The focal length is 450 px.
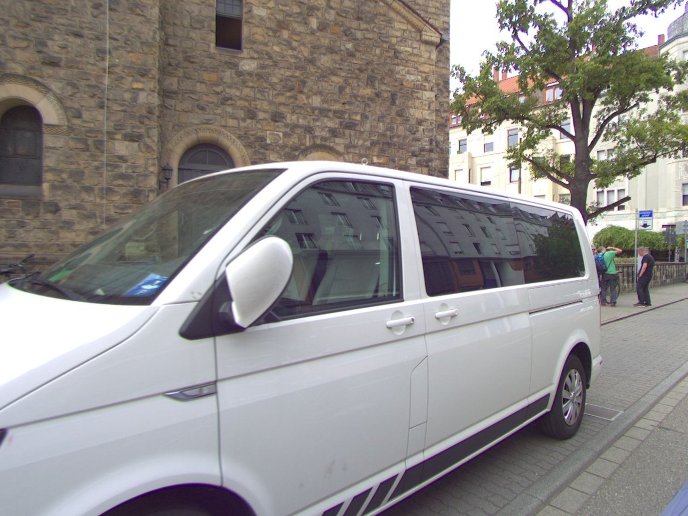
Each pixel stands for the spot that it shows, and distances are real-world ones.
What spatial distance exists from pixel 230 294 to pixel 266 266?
40cm

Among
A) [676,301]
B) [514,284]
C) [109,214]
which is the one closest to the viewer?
[109,214]

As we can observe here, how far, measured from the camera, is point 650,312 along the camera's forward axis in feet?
37.3

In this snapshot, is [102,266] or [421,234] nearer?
[102,266]

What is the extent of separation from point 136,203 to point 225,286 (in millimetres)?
913

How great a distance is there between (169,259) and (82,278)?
1.28ft

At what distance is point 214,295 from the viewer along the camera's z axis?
324cm

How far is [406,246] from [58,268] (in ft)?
5.05

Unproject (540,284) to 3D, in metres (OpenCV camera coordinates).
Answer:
(1.42, 0.18, 3.19)

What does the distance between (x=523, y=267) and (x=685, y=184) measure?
136ft

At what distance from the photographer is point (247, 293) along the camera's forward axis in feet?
10.9

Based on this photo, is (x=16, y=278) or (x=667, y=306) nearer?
(x=16, y=278)

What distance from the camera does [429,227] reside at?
7.74ft

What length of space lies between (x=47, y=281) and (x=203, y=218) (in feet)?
2.28

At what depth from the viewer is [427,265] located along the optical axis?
7.71 ft

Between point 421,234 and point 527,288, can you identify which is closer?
point 421,234

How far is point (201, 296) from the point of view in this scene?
3.23 m

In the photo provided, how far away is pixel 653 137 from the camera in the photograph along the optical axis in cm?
2313

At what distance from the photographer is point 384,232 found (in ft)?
7.64

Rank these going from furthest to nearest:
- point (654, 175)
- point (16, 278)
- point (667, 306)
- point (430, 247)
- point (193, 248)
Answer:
1. point (654, 175)
2. point (667, 306)
3. point (430, 247)
4. point (16, 278)
5. point (193, 248)

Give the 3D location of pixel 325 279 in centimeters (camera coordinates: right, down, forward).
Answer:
(-11, 12, 262)

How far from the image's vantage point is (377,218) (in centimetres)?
233

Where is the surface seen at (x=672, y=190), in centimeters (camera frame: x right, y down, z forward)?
(2694, -535, 3593)
